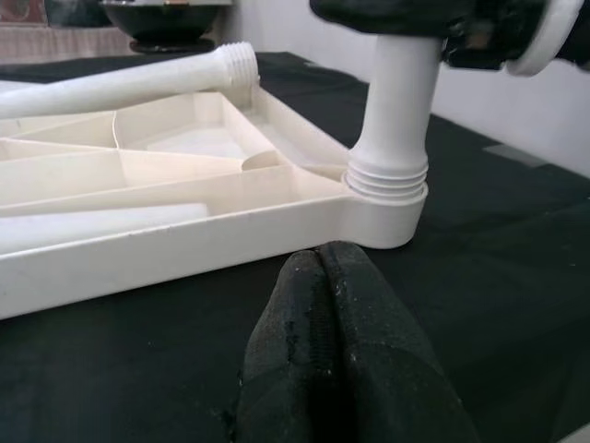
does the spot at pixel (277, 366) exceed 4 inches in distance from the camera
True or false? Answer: False
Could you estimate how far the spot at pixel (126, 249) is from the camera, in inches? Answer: 7.9 inches.
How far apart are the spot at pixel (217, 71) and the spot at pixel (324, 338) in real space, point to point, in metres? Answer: That's roughly 0.399 metres.
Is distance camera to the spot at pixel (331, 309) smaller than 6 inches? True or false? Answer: True
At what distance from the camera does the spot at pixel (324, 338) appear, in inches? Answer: It's roughly 2.5 inches from the lens.
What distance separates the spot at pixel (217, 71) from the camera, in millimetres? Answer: Approximately 405 millimetres.
